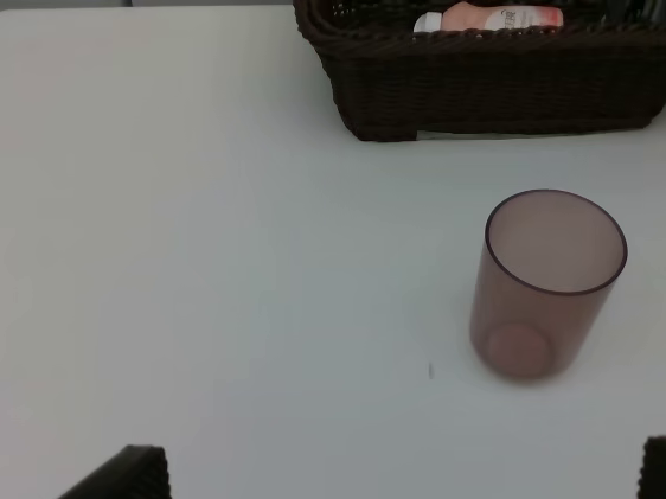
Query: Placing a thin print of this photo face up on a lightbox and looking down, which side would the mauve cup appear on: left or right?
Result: right
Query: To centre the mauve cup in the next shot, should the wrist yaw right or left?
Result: right
